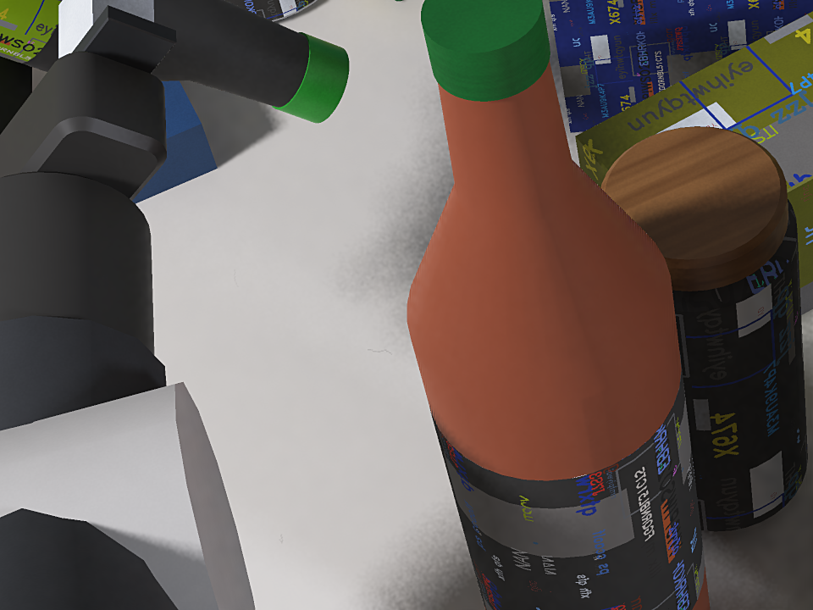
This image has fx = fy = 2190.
Operator: How far away does the spot at x=500, y=592 sit from the point where this was shot (centimetres)? Just the number.
Robot: 69.6
Operator: How far away does the bottle near x=549, y=345 sit from the point where this was shot (centimetres)? Just the number.
Robot: 59.0
Operator: How far away does the spot at x=319, y=374 sit from the point where this was shot (centimetres)? Just the number.
Robot: 85.7
Operator: How far away does the jar near x=727, y=310 sit from the point where this was shot (centimetres)? Just the number.
Robot: 67.8
